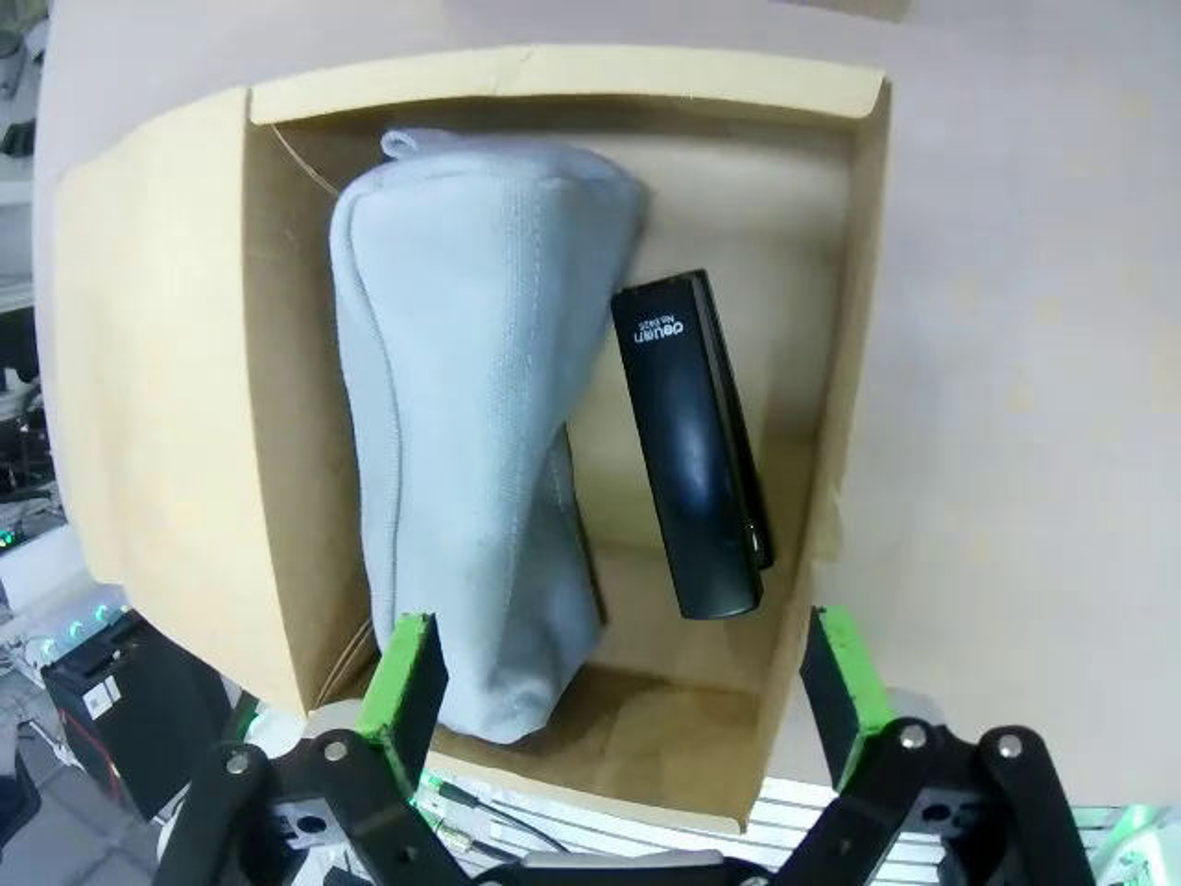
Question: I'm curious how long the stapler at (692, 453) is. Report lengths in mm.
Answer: ~122 mm

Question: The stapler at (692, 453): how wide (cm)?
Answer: ~3.8 cm

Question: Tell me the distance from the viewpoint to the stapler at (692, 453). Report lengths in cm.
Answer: ~22.4 cm

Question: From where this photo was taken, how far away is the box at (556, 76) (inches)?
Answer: ~5.5 in

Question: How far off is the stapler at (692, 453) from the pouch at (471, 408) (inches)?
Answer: ~3.2 in

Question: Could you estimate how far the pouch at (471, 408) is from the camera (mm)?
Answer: ~182 mm

